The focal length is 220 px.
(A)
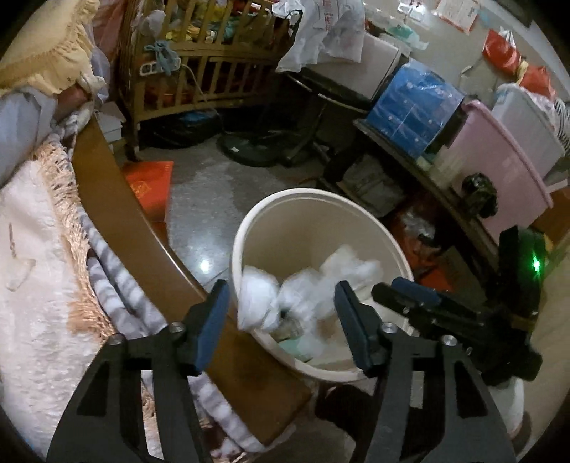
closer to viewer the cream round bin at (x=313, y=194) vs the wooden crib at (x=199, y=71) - the cream round bin
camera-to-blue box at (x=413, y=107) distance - 63.9 centimetres
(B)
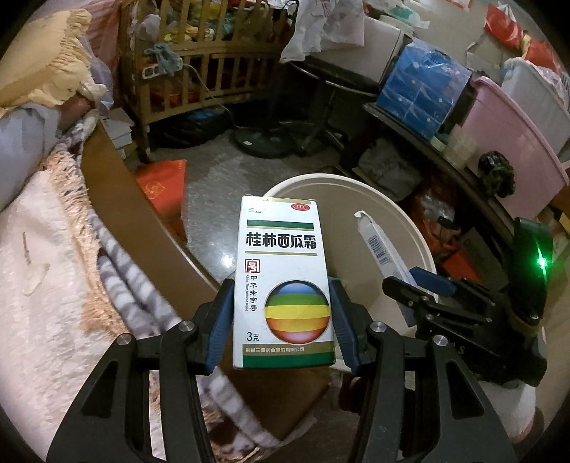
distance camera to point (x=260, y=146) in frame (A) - 114.5 centimetres
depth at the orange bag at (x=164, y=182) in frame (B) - 69.3 centimetres
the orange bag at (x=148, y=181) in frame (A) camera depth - 66.4 centimetres
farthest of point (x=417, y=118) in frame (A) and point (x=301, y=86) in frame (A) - point (x=301, y=86) in frame (A)
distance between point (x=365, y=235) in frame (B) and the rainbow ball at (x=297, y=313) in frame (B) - 13.1 centimetres
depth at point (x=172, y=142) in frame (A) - 91.9 centimetres
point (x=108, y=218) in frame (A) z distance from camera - 19.0 centimetres
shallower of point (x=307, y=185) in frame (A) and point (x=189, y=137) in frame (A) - point (x=189, y=137) in frame (A)
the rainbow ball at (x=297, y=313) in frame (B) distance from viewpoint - 10.5 centimetres
